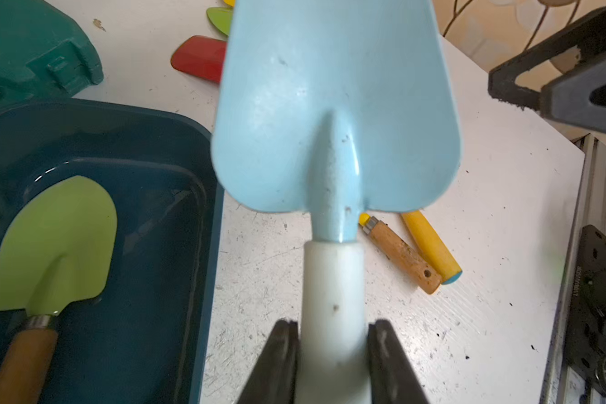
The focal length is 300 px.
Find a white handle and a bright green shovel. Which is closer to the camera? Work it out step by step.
White handle: at (332, 378), depth ≈ 7.4 cm
Bright green shovel: at (51, 263), depth ≈ 22.2 cm
Compare the depths: 7.4 < 22.2
Closer to the camera: white handle
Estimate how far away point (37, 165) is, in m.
0.25
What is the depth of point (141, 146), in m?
0.27
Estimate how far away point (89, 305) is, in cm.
22.5
